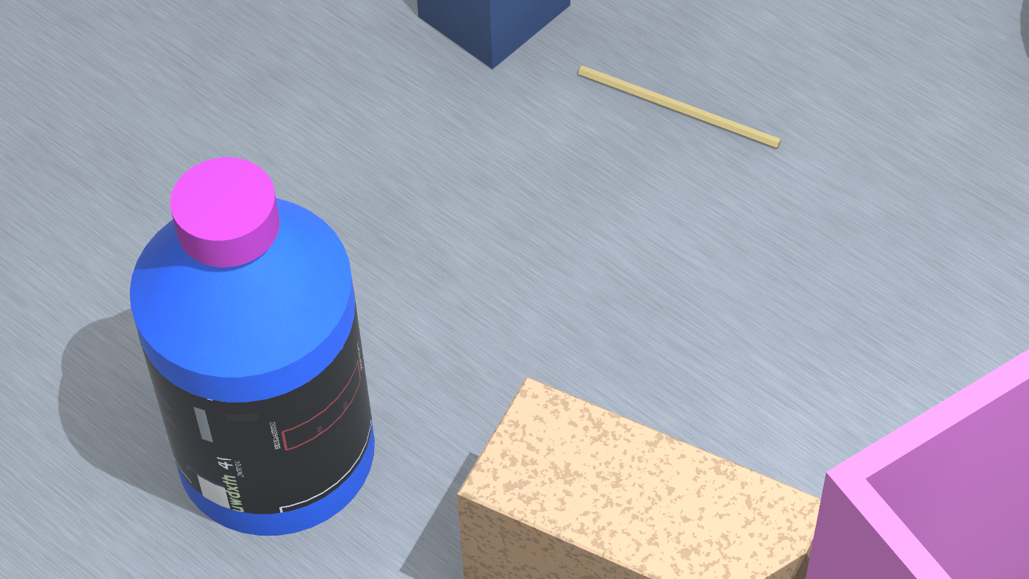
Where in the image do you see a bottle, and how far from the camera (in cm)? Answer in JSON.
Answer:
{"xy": [254, 353], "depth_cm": 64.4}

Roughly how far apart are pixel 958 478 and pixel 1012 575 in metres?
0.105

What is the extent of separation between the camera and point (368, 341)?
2.524ft

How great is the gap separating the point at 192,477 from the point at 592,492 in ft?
0.466

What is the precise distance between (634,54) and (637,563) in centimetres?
26.6

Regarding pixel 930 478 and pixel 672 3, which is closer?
pixel 930 478

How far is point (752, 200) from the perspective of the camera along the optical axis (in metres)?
0.801

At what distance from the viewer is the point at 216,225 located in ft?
2.050

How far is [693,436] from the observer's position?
745 millimetres

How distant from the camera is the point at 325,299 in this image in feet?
2.144

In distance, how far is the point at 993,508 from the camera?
0.614 m

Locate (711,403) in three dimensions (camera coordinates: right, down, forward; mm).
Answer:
(67, 39, 752)

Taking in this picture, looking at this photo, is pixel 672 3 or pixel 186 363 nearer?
pixel 186 363

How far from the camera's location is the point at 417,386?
75.8cm

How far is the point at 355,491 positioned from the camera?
0.732 meters

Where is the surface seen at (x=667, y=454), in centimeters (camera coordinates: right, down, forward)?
(4.6, 4.9, 65.7)

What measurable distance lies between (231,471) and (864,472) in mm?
233

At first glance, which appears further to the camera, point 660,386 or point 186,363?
point 660,386
